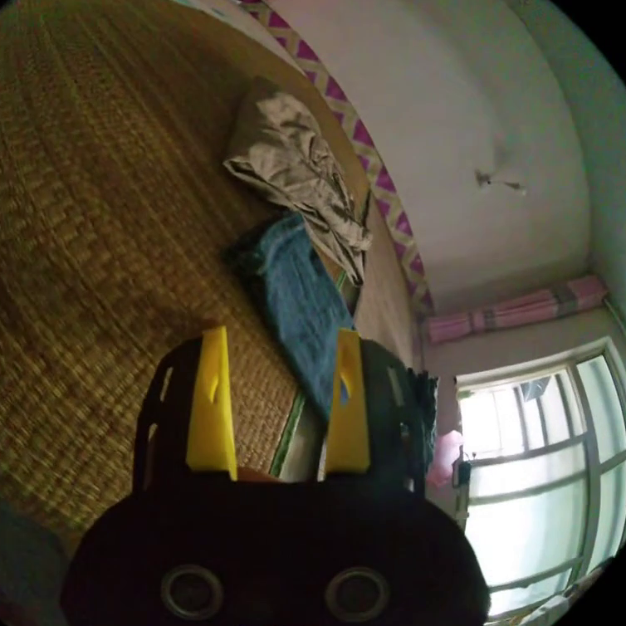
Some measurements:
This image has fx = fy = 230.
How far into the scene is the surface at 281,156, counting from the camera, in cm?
29.1 centimeters.

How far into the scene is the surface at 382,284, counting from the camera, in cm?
95.7 centimeters.

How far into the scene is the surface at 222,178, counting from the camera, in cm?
25.8 centimeters.

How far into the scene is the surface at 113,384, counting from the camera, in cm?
11.7 centimeters.

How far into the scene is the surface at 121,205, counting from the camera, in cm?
14.4 centimeters.

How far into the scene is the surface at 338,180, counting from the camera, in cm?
53.5 centimeters.

